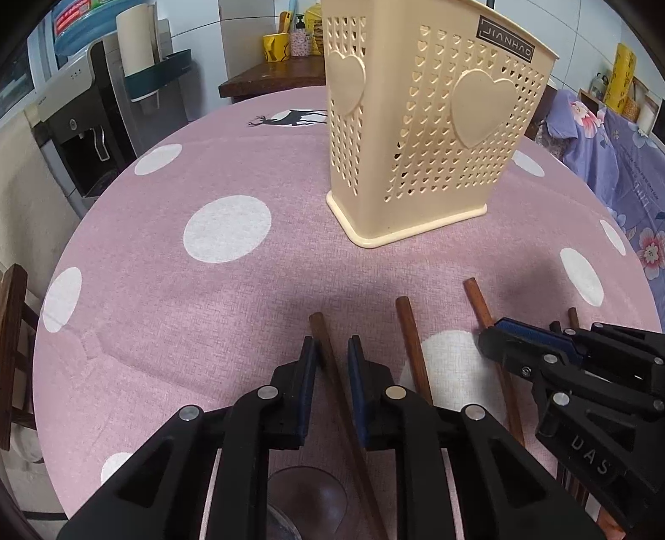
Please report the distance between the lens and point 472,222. 18.4 cm
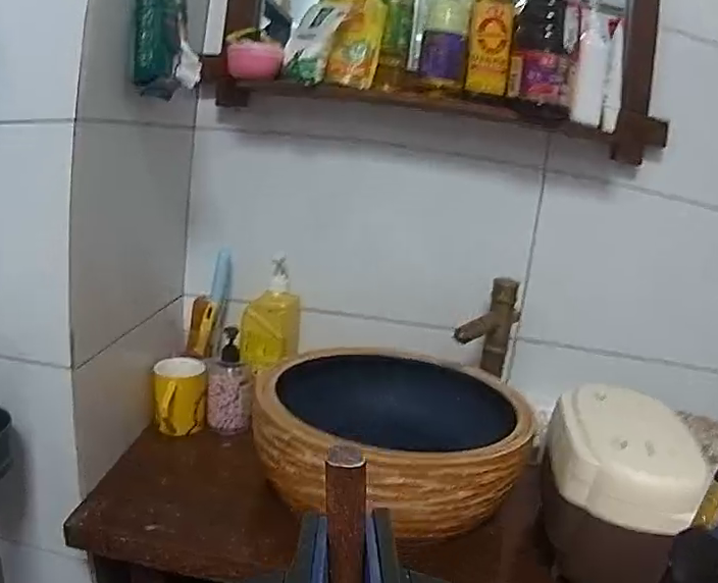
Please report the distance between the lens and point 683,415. 100.6 cm
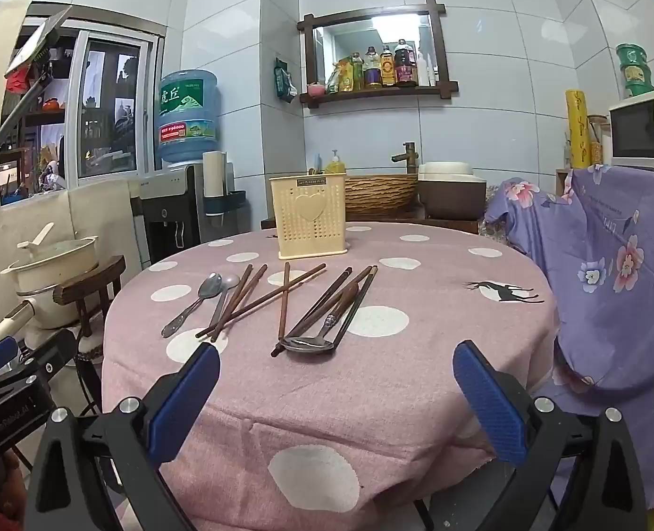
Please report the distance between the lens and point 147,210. 101.5 cm
